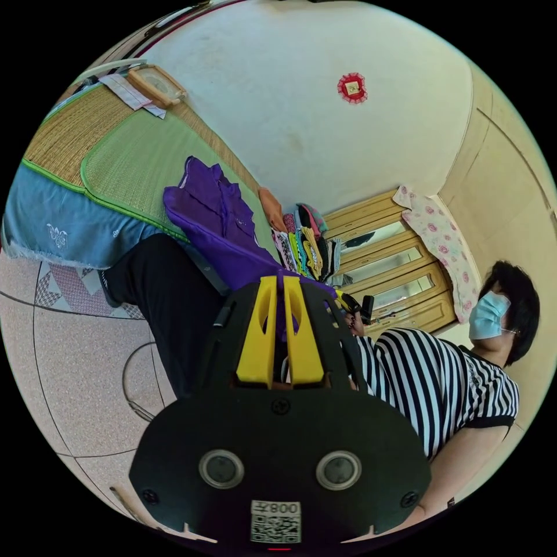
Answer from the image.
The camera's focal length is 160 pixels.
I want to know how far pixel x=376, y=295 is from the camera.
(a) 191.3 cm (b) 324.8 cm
(a)

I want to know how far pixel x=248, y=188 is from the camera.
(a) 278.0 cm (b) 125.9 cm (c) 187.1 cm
(b)

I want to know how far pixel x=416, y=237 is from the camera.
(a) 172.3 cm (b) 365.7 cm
(a)

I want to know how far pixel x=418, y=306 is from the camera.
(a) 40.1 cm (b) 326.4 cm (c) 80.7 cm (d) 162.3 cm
(d)

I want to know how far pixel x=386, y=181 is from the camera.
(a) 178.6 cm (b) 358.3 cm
(a)

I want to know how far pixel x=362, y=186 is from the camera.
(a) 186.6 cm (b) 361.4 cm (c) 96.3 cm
(a)

